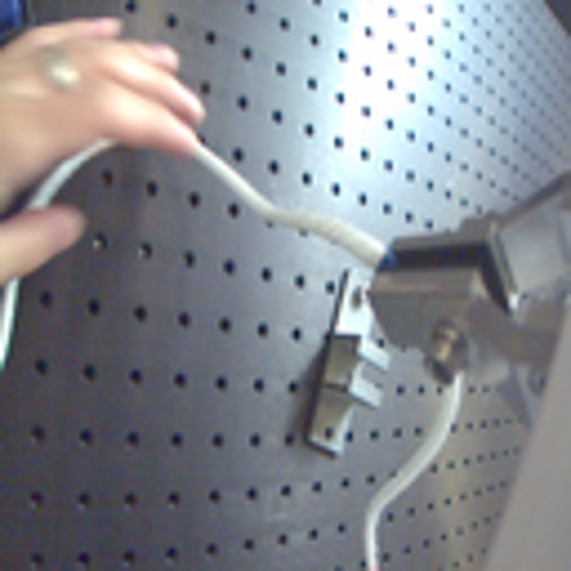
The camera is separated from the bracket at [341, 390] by 11.1 inches.
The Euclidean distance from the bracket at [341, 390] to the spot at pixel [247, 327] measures 2.5 inches.
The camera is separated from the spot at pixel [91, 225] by 8.6 inches.
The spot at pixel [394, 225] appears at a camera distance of 13.5 inches.
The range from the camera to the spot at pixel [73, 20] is 8.3 inches.
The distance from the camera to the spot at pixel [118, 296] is 9.0 inches.
